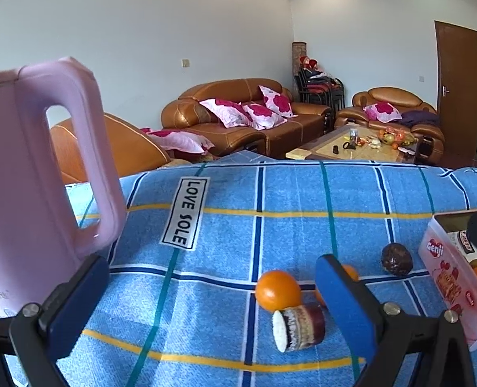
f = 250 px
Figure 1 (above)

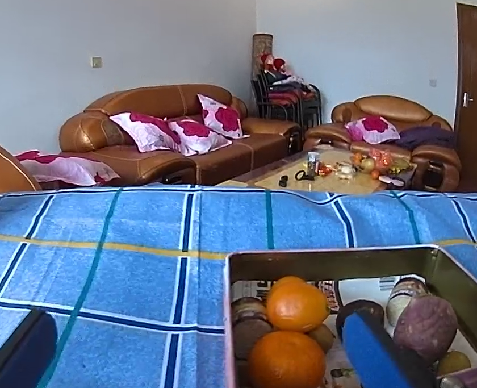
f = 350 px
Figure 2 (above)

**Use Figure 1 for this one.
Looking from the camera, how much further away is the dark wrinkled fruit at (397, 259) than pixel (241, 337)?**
1.4 inches

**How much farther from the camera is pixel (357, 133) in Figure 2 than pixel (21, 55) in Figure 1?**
83.3 inches

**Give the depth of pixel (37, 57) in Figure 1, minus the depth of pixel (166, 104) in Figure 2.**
-61.7 inches

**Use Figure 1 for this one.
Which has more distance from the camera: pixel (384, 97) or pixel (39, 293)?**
pixel (384, 97)

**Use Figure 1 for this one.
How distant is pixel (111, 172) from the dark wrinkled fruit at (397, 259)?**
10.5 inches

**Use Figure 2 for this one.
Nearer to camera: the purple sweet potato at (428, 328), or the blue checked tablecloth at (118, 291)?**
the purple sweet potato

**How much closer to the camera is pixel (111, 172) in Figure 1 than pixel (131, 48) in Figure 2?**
100.1 inches

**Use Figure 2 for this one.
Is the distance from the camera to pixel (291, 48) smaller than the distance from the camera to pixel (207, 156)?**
no

